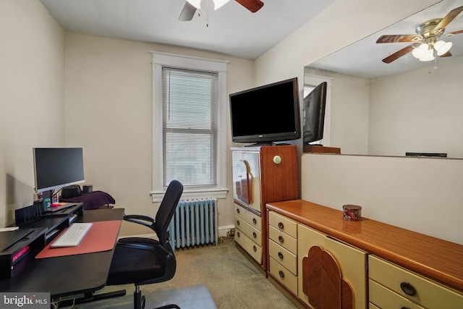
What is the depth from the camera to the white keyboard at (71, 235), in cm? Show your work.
Opposite edges: (50, 247), (92, 223)
True size across the view: about 31.4 cm
Size in pixels = sqrt((92 - 50)^2 + (247 - 223)^2) = 48 px
Focal length: about 230 px
Depth = focal length * true size / size in pixels = 230 * 31.4 / 48 = 150.5 cm
